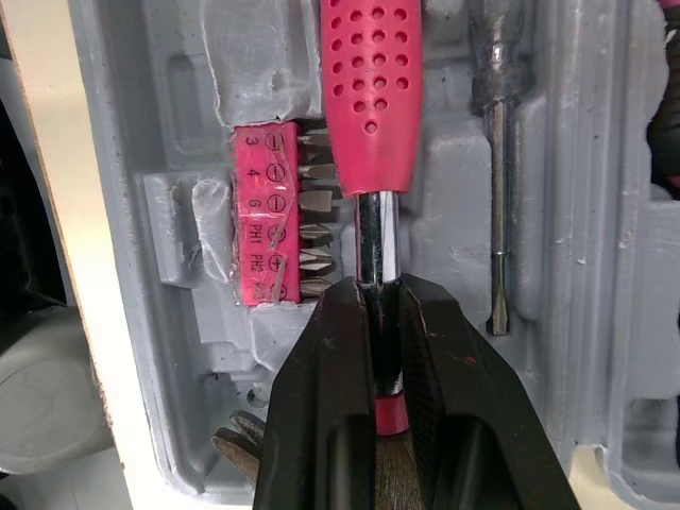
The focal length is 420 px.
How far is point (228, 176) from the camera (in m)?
0.11
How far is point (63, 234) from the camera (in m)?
0.14
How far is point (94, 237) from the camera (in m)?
0.13
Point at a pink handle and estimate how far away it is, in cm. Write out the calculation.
Position in the image: (372, 39)
Opposite edges: (325, 98), (420, 95)
Span in the image = sqrt((420 - 325)**2 + (98 - 95)**2) = 95 px
Real span ~ 2.1 cm
Depth = focal length * real span / span in the image = 420 * 2.1 / 95 = 9.3 cm
